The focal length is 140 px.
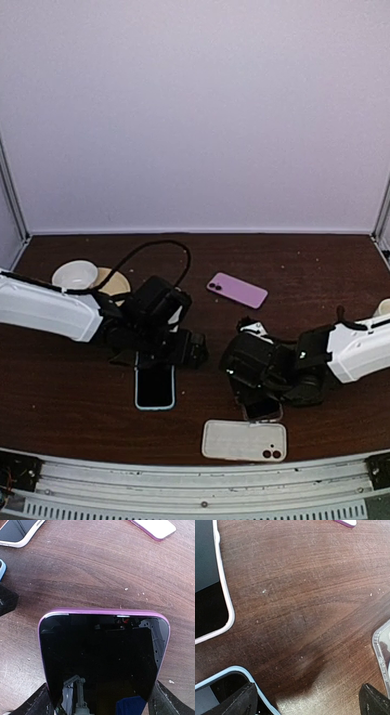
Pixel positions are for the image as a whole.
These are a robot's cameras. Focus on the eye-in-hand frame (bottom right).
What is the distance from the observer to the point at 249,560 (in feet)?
0.41

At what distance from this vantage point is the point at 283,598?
12.8 cm

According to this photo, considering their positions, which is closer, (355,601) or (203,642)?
(203,642)

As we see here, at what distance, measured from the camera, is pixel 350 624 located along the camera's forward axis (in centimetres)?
14.1

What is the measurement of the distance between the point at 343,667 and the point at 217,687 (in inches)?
4.97

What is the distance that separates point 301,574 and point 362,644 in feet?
0.34

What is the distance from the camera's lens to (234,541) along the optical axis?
0.408ft

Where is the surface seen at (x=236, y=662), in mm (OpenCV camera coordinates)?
(-51, 40, 111)

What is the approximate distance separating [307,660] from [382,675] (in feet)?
0.37

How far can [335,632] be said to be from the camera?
13.5 centimetres

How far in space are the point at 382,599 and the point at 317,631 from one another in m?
0.11

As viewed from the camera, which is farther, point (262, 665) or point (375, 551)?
point (375, 551)

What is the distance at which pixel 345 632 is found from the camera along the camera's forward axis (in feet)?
0.45

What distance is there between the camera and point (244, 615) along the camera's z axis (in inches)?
4.67

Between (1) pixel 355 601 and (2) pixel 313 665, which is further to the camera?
(1) pixel 355 601

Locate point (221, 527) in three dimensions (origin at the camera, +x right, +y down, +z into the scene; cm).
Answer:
(-8.5, -10.4, 12.3)

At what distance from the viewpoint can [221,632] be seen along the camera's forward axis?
0.338 ft
